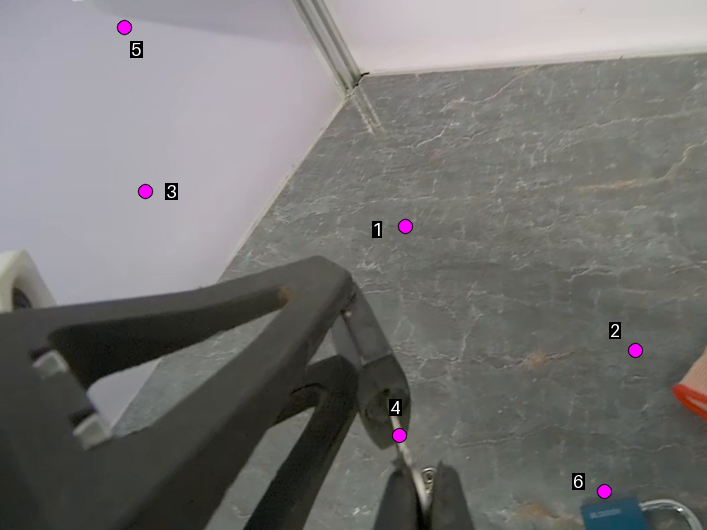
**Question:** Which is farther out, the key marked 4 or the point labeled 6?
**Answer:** The point labeled 6

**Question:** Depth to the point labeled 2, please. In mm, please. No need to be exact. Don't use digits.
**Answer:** Three hundred twelve millimetres

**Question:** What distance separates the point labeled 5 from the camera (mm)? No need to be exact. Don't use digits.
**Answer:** Five hundred forty-nine millimetres

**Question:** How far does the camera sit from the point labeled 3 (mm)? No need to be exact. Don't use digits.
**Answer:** Five hundred eighty-four millimetres

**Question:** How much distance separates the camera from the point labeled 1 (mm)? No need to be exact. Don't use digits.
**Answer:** Five hundred one millimetres

